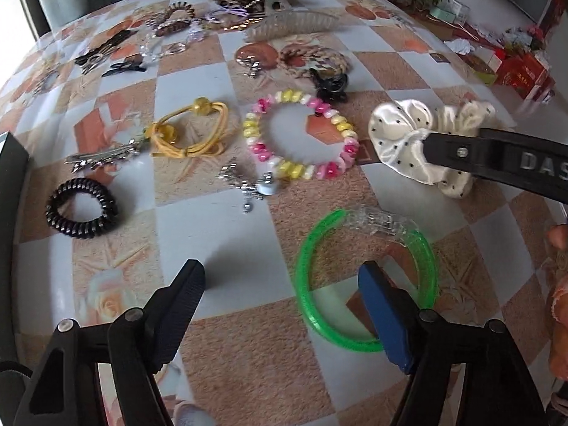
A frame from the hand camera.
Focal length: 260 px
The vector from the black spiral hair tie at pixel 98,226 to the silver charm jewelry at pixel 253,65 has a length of 17.2 centimeters.
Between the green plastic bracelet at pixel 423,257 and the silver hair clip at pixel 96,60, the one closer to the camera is the green plastic bracelet.
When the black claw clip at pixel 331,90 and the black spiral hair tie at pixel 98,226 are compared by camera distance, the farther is the black claw clip.
